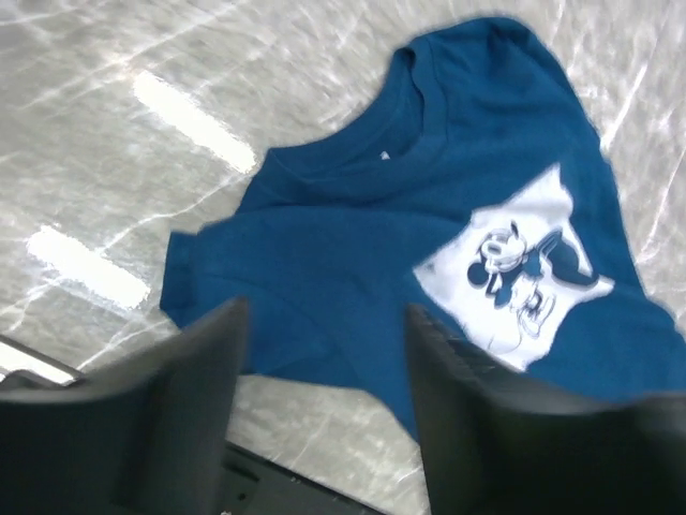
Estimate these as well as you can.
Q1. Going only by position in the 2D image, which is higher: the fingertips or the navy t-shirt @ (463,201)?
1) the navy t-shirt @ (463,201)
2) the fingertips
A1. 1

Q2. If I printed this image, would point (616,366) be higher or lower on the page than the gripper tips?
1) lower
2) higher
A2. 1

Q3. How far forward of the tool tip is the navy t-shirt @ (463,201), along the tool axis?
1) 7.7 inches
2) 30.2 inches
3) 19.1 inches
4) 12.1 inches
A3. 1

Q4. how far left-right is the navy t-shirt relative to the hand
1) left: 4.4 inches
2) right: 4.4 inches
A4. 2

